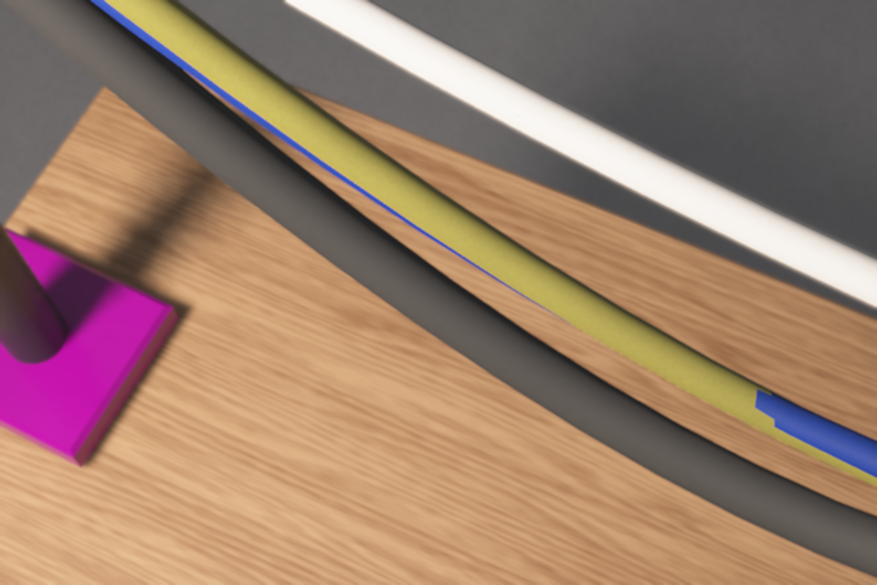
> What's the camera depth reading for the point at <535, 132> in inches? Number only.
7.4
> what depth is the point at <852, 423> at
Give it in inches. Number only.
18.2
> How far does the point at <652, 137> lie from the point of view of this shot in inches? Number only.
59.6
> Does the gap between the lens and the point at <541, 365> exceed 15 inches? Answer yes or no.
no
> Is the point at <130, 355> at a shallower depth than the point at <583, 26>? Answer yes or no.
yes
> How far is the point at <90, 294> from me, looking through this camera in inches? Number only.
18.6
